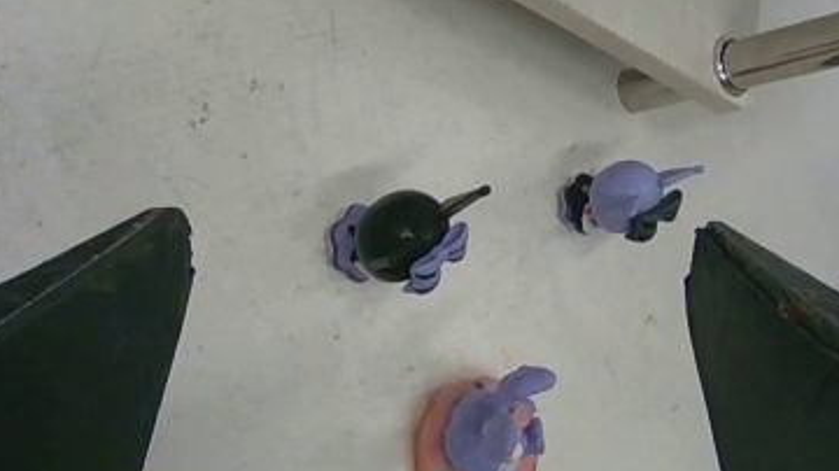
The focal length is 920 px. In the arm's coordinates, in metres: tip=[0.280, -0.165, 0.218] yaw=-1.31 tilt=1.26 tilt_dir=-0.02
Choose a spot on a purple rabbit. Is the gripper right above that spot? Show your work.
Purple rabbit: at (495, 430)
Going straight down, the gripper lands at: (63, 307)
Offset right in the picture ~ 0.147 m
Offset up in the picture ~ -0.040 m
Picture right, in the arm's axes = (cos(yaw), sin(yaw)) = (cos(-1.31), sin(-1.31)) = (0.258, -0.966)
Picture up, in the arm's axes = (-sin(yaw), cos(yaw)) = (0.966, 0.258)
Move = offset right * picture right + offset up * picture up = 0.147 * (0.258, -0.966) + (-0.040) * (0.966, 0.258) = (-0.001, -0.152) m
Goal = tip + move = (0.280, -0.165) + (-0.001, -0.152) = (0.279, -0.317) m
Length of the move = sqrt((-0.001)**2 + (-0.152)**2) = 0.152 m
Lined up (within 0.02 m)? 0.152 >= 0.02, so no
